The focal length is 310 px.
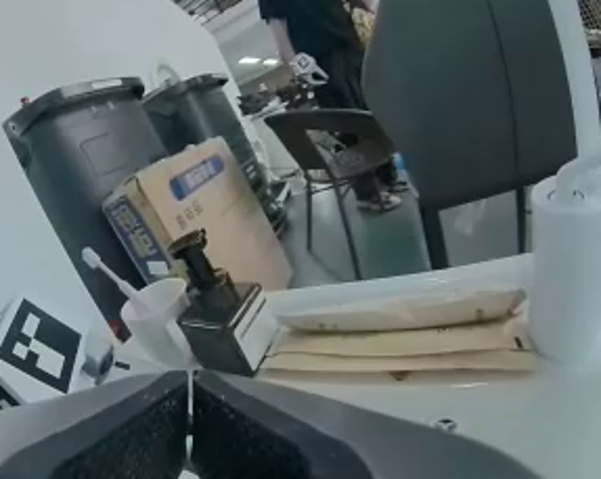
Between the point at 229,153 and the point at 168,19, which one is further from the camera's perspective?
the point at 168,19

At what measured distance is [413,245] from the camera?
134.9 cm

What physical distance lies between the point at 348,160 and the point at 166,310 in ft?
3.416

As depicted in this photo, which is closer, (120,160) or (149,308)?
(149,308)

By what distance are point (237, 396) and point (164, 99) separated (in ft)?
5.136

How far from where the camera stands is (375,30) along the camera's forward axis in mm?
470

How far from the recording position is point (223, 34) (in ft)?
15.663

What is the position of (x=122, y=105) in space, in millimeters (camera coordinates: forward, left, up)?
(914, 590, 472)

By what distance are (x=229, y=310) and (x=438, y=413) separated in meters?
0.190

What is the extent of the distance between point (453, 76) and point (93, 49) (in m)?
2.197

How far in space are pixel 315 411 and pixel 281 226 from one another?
1917mm

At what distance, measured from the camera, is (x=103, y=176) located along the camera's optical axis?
2.597ft

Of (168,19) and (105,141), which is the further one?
(168,19)

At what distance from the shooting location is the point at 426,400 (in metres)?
0.238

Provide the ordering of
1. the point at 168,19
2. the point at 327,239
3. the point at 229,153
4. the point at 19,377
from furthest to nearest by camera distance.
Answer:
the point at 168,19 → the point at 327,239 → the point at 229,153 → the point at 19,377

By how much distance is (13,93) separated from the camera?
3.391 ft

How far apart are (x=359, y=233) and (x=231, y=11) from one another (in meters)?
5.050

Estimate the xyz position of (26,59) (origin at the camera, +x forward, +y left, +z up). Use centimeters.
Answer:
(110.4, 139.3, 99.2)

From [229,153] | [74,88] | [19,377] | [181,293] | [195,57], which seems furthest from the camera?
[195,57]

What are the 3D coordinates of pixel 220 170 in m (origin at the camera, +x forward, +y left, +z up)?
(1.096, 0.276, 0.249)

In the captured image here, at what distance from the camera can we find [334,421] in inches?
2.94

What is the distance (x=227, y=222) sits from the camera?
1.020 meters

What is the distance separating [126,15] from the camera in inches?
78.36
